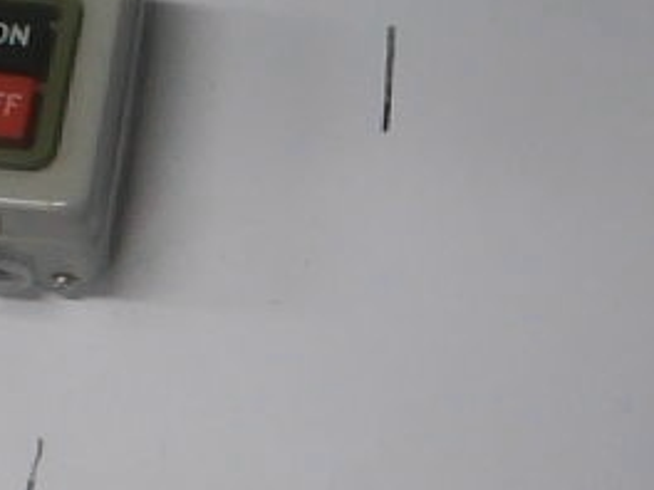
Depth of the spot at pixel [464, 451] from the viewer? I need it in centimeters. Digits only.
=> 32.3
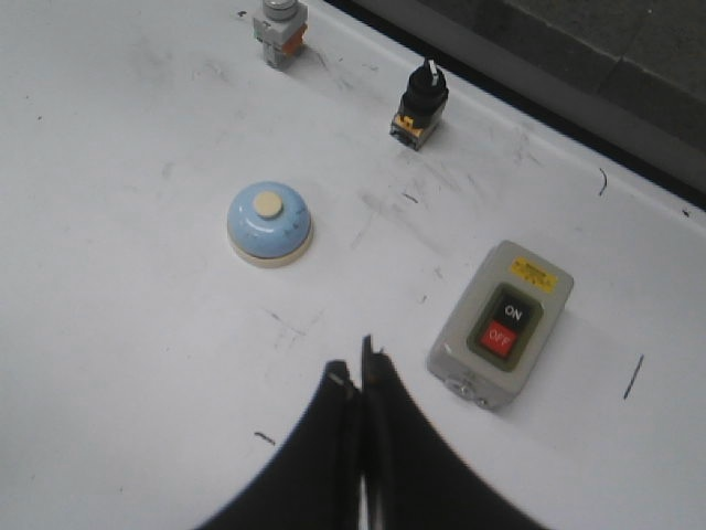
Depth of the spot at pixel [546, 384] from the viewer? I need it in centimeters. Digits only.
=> 37.7
